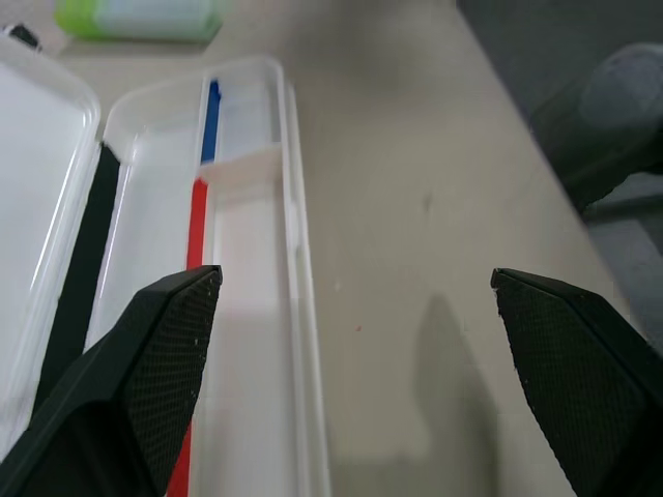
Operator: camera to the spot at pixel <450, 381> distance pls
Use inches. Tell me briefly.
Robot: Around 4.8 inches.
Operator: please estimate depth for the spot at pixel <235, 254>
Use inches. Tell me briefly.
Robot: Maybe 6.4 inches.
Operator: I want to know how far the spot at pixel <197, 93> is from the camera. Use inches. Answer in a sentence.
Robot: The depth is 8.7 inches.
Operator: Could you estimate how far the spot at pixel <153, 472> is from the camera, in inches? Answer in a sentence.
Robot: That's 2.5 inches.
